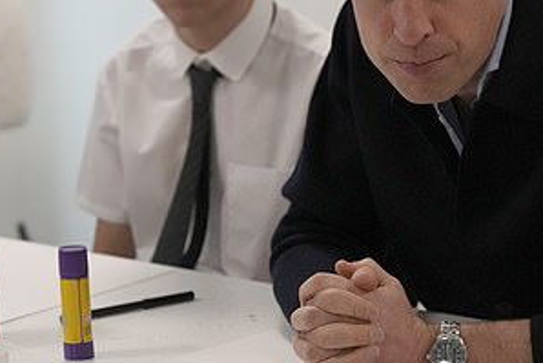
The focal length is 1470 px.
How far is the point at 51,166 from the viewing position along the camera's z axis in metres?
4.53

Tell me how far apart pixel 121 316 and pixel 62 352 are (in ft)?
0.58

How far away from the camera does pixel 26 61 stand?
11.8 ft

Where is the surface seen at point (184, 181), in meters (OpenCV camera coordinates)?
(-0.14, 0.00, 2.47)

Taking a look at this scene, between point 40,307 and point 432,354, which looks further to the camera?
point 40,307

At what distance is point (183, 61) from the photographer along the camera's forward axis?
2587mm

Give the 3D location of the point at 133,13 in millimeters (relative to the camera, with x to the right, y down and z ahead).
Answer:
(-393, -480, 4244)

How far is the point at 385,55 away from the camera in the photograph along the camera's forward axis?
1.72 meters

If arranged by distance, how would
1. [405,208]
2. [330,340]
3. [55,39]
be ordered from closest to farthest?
1. [330,340]
2. [405,208]
3. [55,39]

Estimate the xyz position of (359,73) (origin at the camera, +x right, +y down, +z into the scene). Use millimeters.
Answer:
(117, -142, 1950)

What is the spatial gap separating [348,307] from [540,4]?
45 cm

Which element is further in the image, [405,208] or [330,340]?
[405,208]

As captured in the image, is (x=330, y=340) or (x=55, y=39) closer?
(x=330, y=340)

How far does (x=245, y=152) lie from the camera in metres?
2.50

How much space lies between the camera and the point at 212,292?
2.14 m

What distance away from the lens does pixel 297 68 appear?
8.27 ft

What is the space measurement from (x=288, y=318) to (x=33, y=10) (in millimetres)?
2757

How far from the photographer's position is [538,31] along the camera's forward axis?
5.78 feet

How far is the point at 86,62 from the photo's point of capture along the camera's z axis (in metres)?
4.39

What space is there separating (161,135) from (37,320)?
0.63 m

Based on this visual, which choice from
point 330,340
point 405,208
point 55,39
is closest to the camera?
point 330,340

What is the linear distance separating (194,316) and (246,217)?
0.47 meters

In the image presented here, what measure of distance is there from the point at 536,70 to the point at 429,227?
0.91 ft
